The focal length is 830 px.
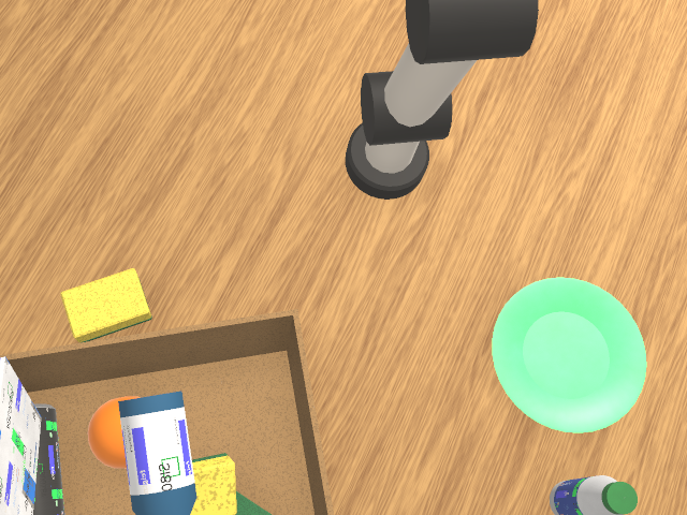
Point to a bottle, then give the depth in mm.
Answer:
[593, 497], 822 mm

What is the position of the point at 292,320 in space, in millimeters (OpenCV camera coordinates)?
(-50, 61, 802)

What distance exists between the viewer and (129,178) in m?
0.993

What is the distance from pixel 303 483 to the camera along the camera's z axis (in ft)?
2.959

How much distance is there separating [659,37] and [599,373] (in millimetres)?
479

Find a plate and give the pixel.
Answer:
(569,355)

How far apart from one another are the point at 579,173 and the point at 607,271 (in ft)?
0.432

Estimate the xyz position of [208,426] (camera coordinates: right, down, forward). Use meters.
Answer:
(-0.149, 0.187, 0.910)

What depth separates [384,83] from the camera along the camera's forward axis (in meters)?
0.859

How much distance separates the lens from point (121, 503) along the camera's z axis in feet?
2.874

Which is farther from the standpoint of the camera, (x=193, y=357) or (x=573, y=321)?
(x=573, y=321)

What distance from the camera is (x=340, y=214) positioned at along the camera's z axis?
1.007 m

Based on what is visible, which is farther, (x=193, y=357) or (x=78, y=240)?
(x=78, y=240)

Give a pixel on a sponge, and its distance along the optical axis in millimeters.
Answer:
(105,306), 907 millimeters

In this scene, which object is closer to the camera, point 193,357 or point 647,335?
point 193,357

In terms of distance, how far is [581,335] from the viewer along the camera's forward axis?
3.234 feet

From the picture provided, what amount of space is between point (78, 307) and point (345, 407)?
0.316 metres

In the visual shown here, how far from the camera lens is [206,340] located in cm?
82.2

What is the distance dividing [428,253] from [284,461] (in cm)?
29.9

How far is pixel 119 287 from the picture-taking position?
0.916 metres
